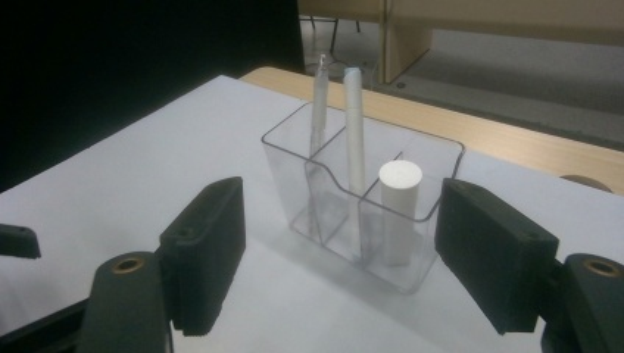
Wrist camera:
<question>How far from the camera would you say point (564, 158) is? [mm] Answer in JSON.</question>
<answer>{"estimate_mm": 352}</answer>
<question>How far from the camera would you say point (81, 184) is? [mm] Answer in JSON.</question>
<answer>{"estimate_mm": 394}</answer>
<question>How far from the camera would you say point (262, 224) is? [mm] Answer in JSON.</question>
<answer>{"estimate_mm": 310}</answer>
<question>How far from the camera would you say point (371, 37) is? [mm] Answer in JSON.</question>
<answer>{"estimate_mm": 2338}</answer>
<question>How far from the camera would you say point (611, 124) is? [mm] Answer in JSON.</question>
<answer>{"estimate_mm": 1384}</answer>
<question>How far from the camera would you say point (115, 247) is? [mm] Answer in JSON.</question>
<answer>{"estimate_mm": 311}</answer>
